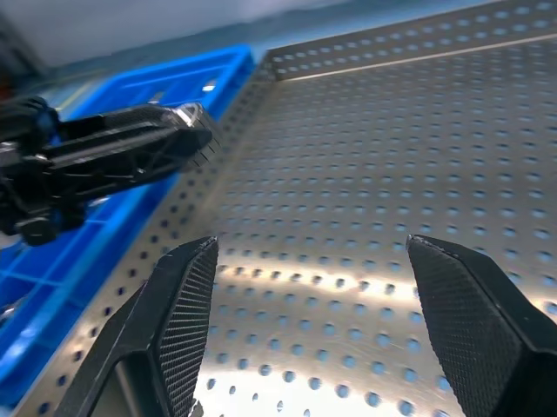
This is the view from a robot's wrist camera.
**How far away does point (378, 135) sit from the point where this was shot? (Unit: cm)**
33.9

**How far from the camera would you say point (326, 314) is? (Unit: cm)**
23.0

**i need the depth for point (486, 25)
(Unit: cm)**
35.8

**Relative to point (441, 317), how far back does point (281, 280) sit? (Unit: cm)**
17.6

